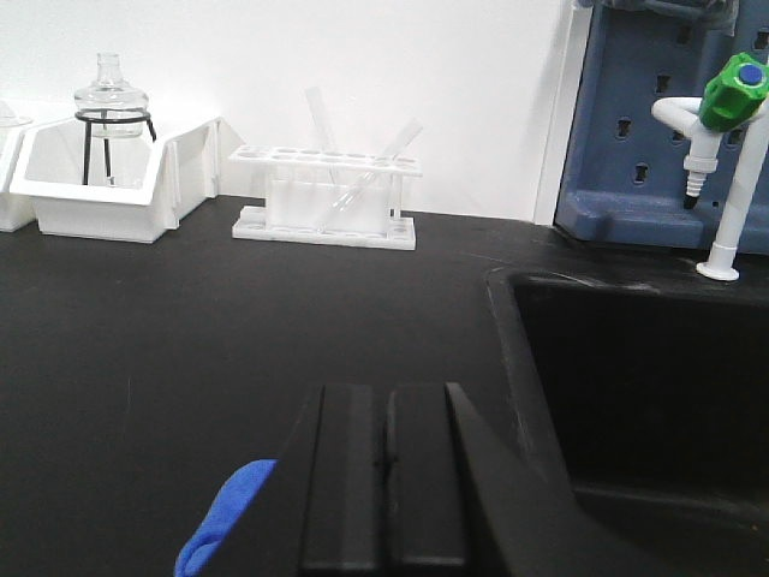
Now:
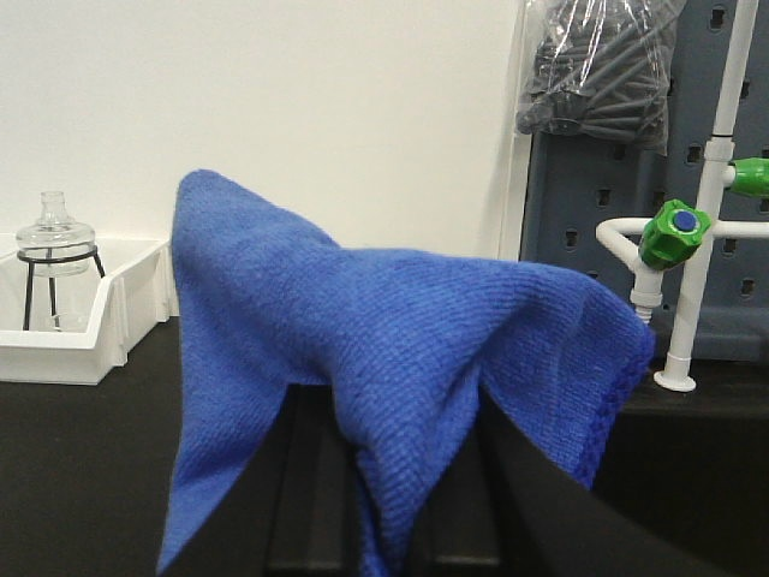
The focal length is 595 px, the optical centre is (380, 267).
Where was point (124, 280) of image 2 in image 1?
[176, 145]
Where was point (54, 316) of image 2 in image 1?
[110, 177]
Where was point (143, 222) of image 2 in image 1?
[192, 98]
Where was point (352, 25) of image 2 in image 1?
out of view
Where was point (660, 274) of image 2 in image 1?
[718, 138]
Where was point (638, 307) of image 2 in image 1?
[692, 173]
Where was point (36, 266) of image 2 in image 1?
[93, 126]
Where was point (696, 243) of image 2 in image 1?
[760, 97]
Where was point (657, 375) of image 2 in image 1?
[700, 265]
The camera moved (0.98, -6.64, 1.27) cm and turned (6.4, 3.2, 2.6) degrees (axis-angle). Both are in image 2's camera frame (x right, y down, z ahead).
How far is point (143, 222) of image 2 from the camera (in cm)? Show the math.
In image 1: (192, 98)
Lens distortion: small
With the camera's turn undone = (192, 98) rotated by (-6.4, -3.2, -2.6) degrees = (154, 175)
Shift in y = 175 - 222 = -47 px
Pixels from centre = 175 - 267 = -92 px
Depth = (focal length × move down - pixels from centre × move ahead) / shift = (595 × (-6.64) - (-92) × 1.27) / (-47) = (-3950.8 - (-116.84)) / (-47) = -3833.96 / (-47) = 81.6 cm
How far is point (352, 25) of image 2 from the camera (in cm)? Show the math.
In image 1: out of view, so can't triangulate
Depth ≈ 75.4 cm
